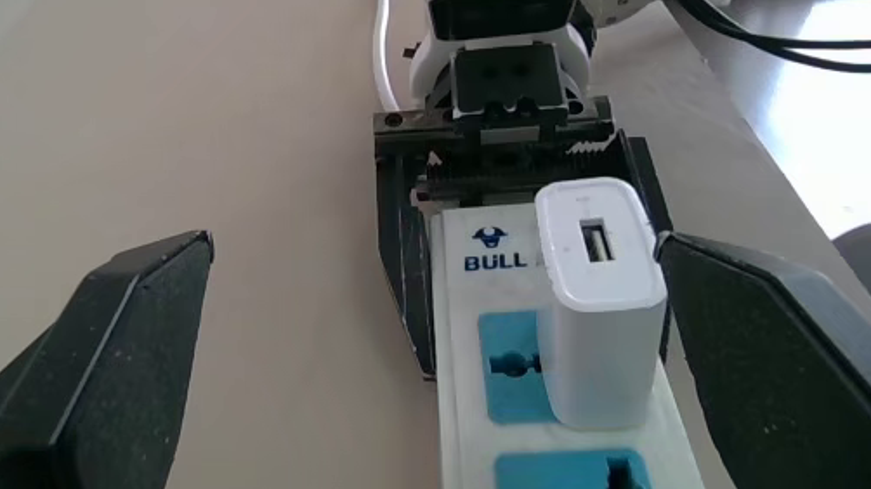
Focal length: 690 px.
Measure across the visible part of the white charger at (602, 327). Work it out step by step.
Real span ≈ 6.1 cm
Endpoints: (598, 177), (606, 429)
Span in the image = √((606 - 598)² + (429 - 177)²) = 252 px
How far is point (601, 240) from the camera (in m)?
0.16
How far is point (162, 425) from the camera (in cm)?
8.1
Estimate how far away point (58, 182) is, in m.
0.33
